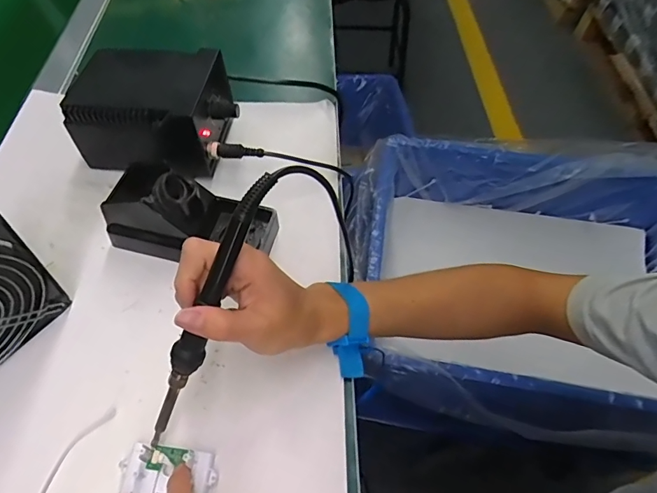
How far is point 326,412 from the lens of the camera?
360 millimetres

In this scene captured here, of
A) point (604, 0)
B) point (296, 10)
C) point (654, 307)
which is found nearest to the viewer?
point (654, 307)

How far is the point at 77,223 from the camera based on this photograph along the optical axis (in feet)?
1.433

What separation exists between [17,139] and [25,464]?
13.81 inches

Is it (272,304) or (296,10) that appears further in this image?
(296,10)

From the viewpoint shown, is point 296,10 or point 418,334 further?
point 296,10

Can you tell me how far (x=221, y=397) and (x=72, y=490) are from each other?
0.121 m

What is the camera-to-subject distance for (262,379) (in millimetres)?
366

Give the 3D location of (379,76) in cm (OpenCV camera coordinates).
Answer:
(14.2, -48.0, 126.4)

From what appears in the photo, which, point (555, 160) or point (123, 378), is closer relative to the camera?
point (123, 378)

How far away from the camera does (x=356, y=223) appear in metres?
0.687

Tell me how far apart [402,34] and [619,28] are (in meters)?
0.638

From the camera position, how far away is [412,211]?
0.875 meters

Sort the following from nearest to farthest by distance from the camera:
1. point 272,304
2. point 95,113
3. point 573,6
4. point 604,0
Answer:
1. point 272,304
2. point 95,113
3. point 604,0
4. point 573,6

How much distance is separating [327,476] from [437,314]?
0.541 ft

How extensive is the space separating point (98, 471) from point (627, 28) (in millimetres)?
1676

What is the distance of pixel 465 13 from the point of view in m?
1.837

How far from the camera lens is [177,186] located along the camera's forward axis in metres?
0.390

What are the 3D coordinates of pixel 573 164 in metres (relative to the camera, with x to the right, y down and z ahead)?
(0.382, -0.129, 0.723)

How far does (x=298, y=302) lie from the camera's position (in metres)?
0.320

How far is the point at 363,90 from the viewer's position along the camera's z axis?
127.0cm

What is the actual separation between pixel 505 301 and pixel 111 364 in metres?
0.355

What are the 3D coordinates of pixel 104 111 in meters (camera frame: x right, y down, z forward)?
(-0.214, -0.129, 0.408)
